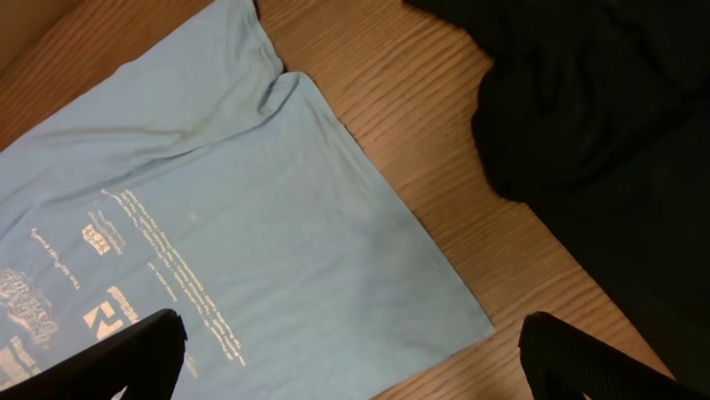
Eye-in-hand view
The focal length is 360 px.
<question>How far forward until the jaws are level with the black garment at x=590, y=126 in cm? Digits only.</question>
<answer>23.7</answer>
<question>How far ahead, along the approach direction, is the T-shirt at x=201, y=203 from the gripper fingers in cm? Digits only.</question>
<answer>29.4</answer>
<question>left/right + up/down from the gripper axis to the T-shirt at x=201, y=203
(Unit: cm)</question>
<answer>17.2 left and 10.3 down</answer>
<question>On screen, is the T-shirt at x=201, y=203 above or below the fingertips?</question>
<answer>above</answer>
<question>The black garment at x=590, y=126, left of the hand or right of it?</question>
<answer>right</answer>
